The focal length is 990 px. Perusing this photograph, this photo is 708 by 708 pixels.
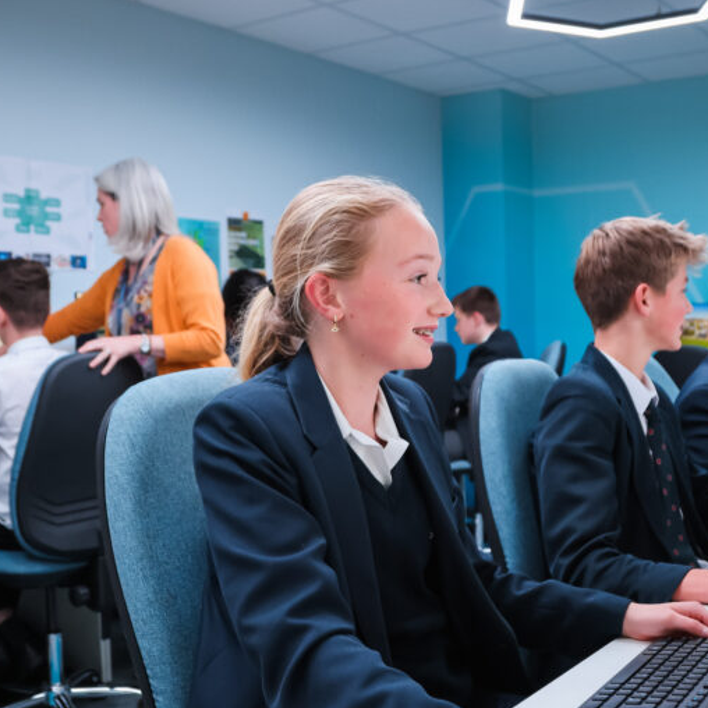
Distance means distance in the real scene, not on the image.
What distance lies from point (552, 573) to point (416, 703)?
2.40 ft

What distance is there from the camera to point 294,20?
5.10 m

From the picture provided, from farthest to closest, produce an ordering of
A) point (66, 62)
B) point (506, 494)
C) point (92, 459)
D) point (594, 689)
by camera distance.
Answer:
point (66, 62), point (92, 459), point (506, 494), point (594, 689)

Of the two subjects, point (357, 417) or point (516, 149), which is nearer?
point (357, 417)

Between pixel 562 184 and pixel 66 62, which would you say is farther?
pixel 562 184

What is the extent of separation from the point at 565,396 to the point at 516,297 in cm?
532

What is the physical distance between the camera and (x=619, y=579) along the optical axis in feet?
4.45

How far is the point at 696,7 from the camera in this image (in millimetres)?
5147

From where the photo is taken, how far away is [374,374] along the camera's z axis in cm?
119

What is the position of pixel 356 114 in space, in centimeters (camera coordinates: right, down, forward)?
(1, -148, 618)

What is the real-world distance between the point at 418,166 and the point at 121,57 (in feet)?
8.31

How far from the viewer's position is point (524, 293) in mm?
6971

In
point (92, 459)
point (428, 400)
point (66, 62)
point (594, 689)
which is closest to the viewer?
point (594, 689)

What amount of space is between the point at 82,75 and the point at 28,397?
7.43ft

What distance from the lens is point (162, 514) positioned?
1.10 meters

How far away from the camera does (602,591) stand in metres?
1.27

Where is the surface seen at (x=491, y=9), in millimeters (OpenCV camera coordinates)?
(680, -1707, 4942)

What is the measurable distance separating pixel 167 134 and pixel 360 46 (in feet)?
4.39

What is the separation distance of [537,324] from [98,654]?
4668 mm

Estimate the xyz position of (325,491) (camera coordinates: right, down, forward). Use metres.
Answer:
(-0.03, 0.14, 1.03)

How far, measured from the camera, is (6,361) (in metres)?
2.82

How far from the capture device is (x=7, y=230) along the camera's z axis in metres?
4.21
